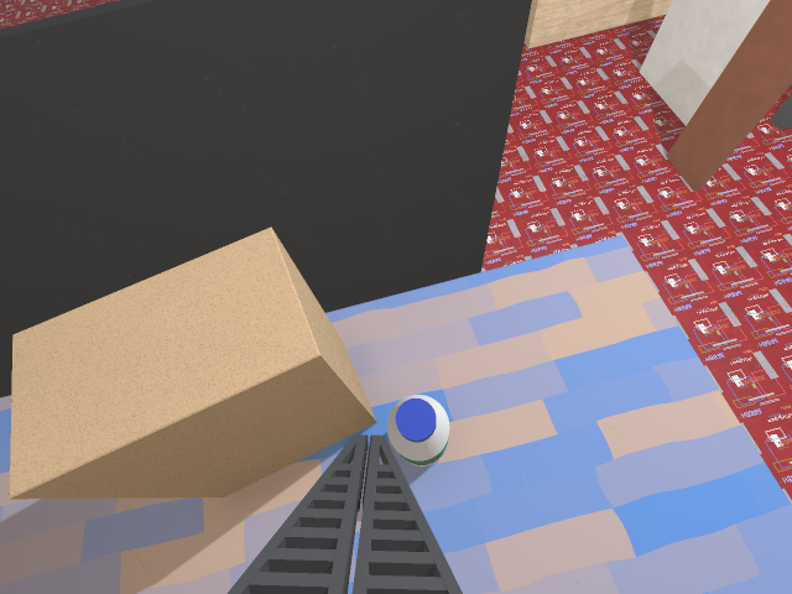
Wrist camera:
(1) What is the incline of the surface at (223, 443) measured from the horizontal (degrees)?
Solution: 90
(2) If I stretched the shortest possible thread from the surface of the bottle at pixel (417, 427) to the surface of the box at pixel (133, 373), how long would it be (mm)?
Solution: 22
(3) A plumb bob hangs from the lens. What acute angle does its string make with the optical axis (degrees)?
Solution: 27
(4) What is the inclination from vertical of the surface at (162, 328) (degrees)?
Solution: 90
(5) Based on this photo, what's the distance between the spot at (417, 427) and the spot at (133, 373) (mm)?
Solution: 182
